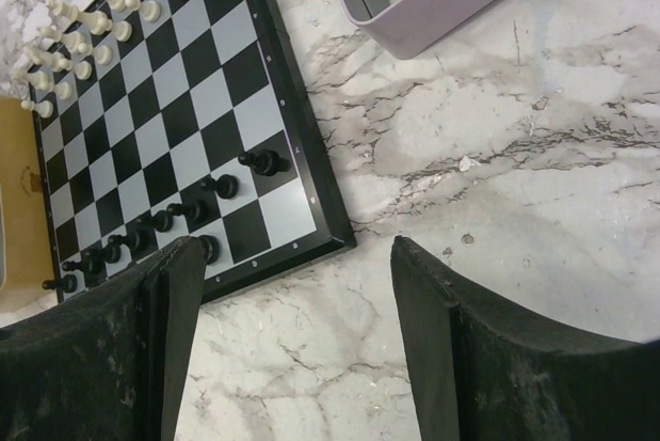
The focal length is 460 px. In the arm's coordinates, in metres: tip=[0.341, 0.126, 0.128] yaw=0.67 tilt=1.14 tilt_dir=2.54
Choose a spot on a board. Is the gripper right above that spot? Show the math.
Board: at (194, 98)
Where the gripper would land: (419, 254)
Offset right in the image ≈ -0.147 m
Offset up in the image ≈ 0.109 m
Image right, in the arm's axes = (cos(yaw), sin(yaw)) = (cos(0.67), sin(0.67)) = (0.784, 0.621)
Image up, in the arm's axes = (-sin(yaw), cos(yaw)) = (-0.621, 0.784)
Move = offset right × image right + offset up × image up = -0.147 × (0.784, 0.621) + 0.109 × (-0.621, 0.784) = (-0.183, -0.006) m
New position = tip + move = (0.341, 0.126) + (-0.183, -0.006) = (0.158, 0.120) m
Distance to move = √((-0.183)² + (-0.006)²) = 0.183 m
Lined up (within 0.02 m)? 0.183 ≥ 0.02, so no
